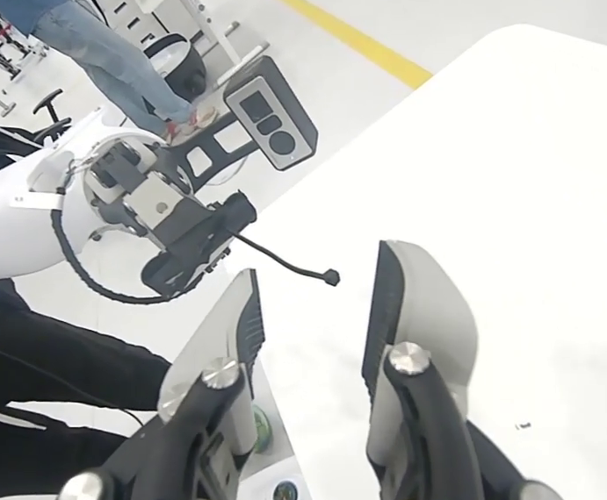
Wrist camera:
What distance separates pixel column 497, row 244 from pixel column 343, row 357, in meters?
0.21 metres
Determine whether pixel column 356, row 177 or pixel column 61, row 308 is closer to the camera.
pixel column 356, row 177
Taking 2 metres as the threshold, is pixel column 242, row 27 beyond it from the camera?
yes
Distance of pixel column 347, row 244 from the lens, in meters?
0.54 metres
